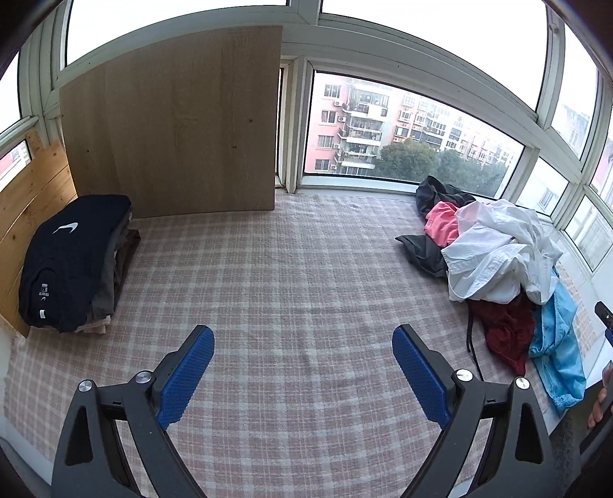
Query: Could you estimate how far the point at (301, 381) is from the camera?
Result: Approximately 0.284 m
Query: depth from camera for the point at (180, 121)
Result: Approximately 0.358 m
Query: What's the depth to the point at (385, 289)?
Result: Approximately 0.401 m
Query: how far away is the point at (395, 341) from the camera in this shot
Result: Approximately 0.108 m
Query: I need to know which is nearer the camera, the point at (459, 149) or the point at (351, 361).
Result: The point at (351, 361)
